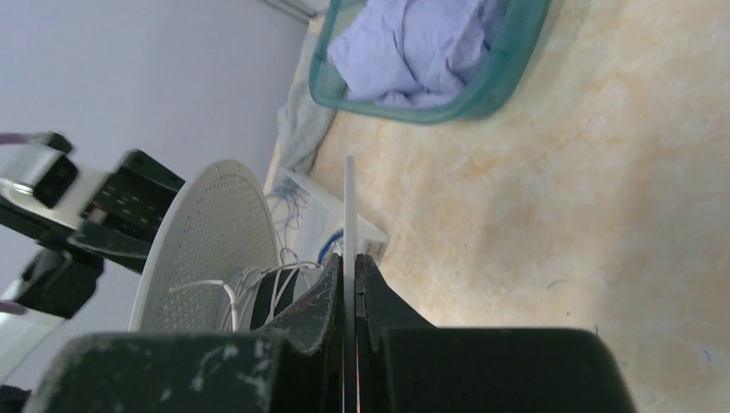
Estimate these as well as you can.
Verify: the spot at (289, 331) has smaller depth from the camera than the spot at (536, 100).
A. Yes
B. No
A
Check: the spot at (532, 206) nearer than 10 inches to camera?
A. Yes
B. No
B
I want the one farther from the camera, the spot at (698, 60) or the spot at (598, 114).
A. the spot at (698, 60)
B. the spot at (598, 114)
B
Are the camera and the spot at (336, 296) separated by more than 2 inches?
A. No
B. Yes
B
